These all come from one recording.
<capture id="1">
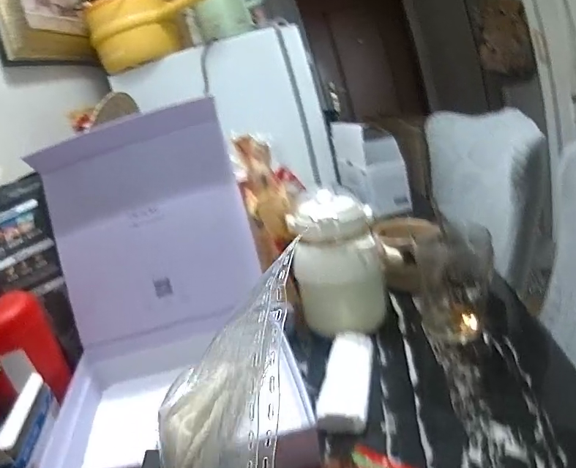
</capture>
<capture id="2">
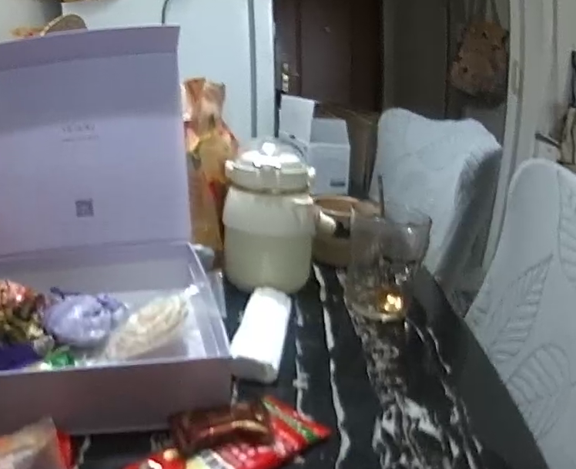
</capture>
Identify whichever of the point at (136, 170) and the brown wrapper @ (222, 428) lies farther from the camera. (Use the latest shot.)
The point at (136, 170).
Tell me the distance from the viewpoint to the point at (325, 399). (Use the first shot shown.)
375 mm.
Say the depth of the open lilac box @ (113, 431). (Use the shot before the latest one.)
400 mm.
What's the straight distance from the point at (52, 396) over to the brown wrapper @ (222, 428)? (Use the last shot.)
118 mm.
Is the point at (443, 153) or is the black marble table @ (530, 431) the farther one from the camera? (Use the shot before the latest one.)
The point at (443, 153).
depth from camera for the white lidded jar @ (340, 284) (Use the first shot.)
468 mm.
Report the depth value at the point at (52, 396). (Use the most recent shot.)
274 mm.
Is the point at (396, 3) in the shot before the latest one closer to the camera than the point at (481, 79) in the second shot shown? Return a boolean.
False
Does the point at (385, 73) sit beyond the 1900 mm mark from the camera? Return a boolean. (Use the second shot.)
True
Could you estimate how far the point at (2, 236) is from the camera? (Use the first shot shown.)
457 mm.
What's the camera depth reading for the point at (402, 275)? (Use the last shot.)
478 mm.
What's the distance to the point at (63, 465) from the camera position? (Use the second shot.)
244 mm.
